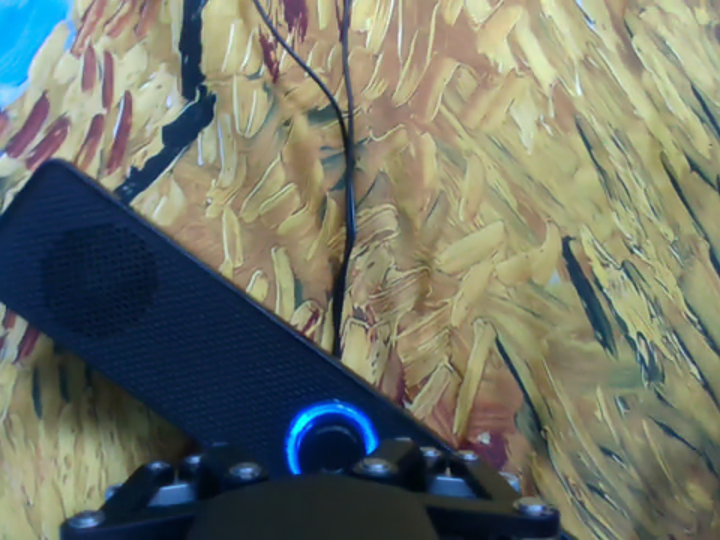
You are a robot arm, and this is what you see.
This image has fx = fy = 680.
Next: the spot at pixel (x=293, y=456) or the spot at pixel (x=266, y=267), which is closer to the camera? Answer: the spot at pixel (x=293, y=456)
Is the knob more than 20 inches from where the picture was taken? Return a boolean. Write none for anything that's not in the picture. Answer: false
Who's closer to the camera, the spot at pixel (x=437, y=321) or the speaker at pixel (x=138, y=318)? Write none for anything that's not in the picture. Answer: the speaker at pixel (x=138, y=318)
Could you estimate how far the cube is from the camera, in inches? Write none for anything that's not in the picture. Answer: none
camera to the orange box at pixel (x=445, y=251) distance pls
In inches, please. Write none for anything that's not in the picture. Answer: none
Say the depth of the spot at pixel (x=405, y=185). In inches, please. Answer: about 13.3 inches
